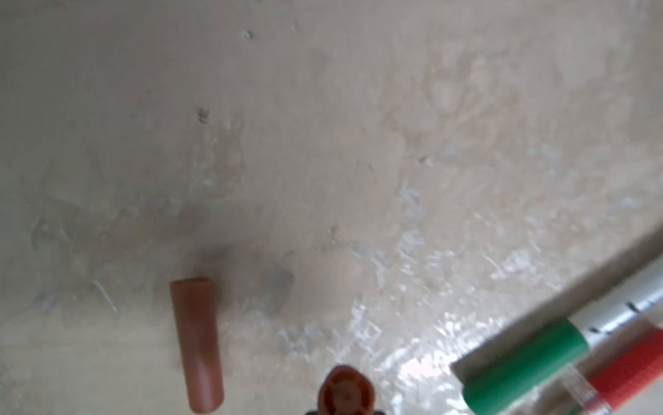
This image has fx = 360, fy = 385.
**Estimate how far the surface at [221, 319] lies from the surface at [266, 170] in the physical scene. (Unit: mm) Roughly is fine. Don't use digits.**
Fifty millimetres

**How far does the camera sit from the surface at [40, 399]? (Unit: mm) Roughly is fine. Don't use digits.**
One hundred twenty-eight millimetres

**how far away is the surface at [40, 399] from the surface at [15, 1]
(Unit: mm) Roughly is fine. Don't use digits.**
One hundred nineteen millimetres

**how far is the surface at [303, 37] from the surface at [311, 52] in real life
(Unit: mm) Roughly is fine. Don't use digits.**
Four millimetres

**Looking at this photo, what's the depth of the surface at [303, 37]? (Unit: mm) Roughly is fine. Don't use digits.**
One hundred three millimetres

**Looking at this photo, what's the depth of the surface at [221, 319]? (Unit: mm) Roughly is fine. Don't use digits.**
One hundred twenty-one millimetres

